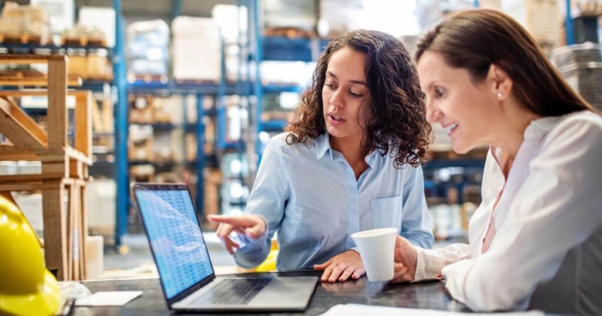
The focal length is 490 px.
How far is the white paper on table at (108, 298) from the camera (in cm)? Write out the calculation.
Endpoints: (76, 299), (137, 297)
Physical size ≈ 15.4 cm
Apparent size = √((137 − 76)² + (299 − 297)²) = 61 px
Depth = focal length × physical size / apparent size = 490 × 15.4 / 61 = 123.7 cm
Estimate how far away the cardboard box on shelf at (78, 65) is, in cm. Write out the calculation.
Endpoints: (82, 55), (82, 78)
Physical size ≈ 30.7 cm
Apparent size = 78 − 55 = 23 px
Depth = focal length × physical size / apparent size = 490 × 30.7 / 23 = 654.0 cm
